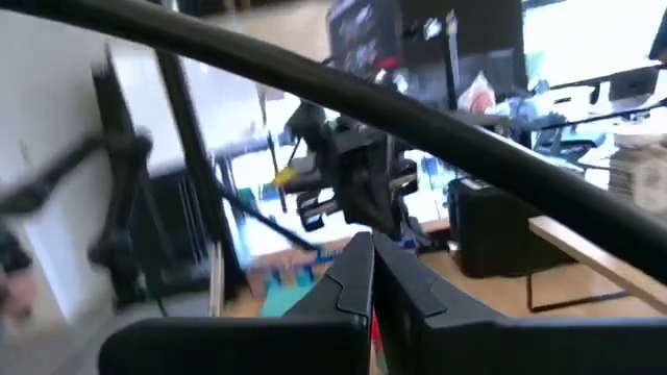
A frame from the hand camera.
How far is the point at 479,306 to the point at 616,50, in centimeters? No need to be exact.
281 cm

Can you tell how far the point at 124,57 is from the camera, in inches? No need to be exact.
95 in

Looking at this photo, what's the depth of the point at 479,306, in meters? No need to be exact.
0.06 m

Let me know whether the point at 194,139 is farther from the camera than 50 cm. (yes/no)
yes

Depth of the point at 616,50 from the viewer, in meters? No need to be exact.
2.11 m

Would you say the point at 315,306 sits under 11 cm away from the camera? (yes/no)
yes

